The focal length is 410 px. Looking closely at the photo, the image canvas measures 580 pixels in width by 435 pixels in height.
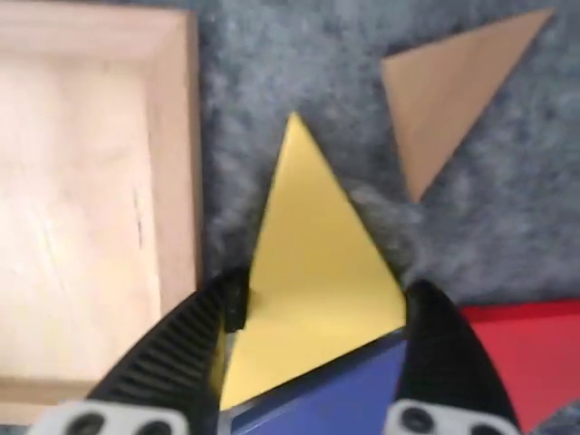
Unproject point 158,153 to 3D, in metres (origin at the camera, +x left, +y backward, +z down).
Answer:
(0.032, -0.094, -0.015)

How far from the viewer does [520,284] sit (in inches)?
4.66

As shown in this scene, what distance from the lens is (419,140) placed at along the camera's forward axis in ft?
0.305

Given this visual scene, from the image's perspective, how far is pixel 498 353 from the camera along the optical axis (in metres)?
0.119

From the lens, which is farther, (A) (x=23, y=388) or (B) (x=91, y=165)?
(A) (x=23, y=388)

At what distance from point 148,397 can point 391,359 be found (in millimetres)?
69

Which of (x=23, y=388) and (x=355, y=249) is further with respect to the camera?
(x=23, y=388)

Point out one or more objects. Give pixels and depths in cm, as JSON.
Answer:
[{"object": "tan triangle", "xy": [449, 85], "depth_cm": 8.8}, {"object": "yellow triangle", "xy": [313, 262], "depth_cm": 10.8}]

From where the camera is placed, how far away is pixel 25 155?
103mm

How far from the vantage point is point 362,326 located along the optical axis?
0.378ft

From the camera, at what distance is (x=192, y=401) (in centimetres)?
7.8

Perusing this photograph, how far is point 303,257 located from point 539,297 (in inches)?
2.82

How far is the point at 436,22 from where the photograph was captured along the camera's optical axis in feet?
0.296

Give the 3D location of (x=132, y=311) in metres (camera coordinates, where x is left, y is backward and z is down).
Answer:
(0.050, -0.122, 0.028)

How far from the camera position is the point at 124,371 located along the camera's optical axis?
0.083m

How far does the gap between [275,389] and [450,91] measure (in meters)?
0.102

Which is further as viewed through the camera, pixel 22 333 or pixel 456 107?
pixel 22 333

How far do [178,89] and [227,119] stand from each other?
1.5cm
